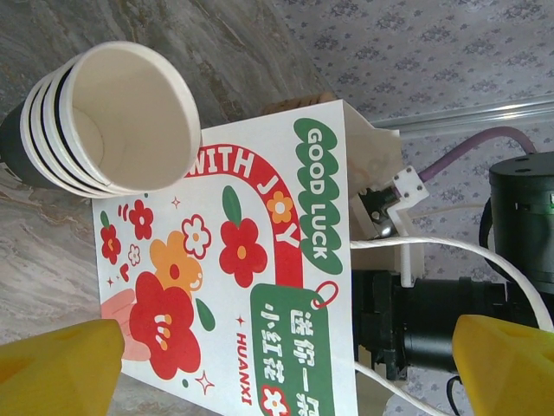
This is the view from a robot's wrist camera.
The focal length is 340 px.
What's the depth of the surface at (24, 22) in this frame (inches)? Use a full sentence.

The camera sees the surface at (24, 22) at a depth of 11.3in.

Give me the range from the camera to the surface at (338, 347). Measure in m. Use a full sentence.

The surface at (338, 347) has a depth from the camera of 0.189m.

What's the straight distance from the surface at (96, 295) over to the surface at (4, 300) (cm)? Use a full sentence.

As the crow flies, the surface at (96, 295) to the surface at (4, 300) is 7.5cm.

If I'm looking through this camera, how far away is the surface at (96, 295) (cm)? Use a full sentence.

From where the picture was taken, the surface at (96, 295) is about 33.4cm away.

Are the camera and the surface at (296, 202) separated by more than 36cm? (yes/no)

No.

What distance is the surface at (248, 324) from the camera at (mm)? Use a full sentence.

Looking through the camera, the surface at (248, 324) is about 229mm away.

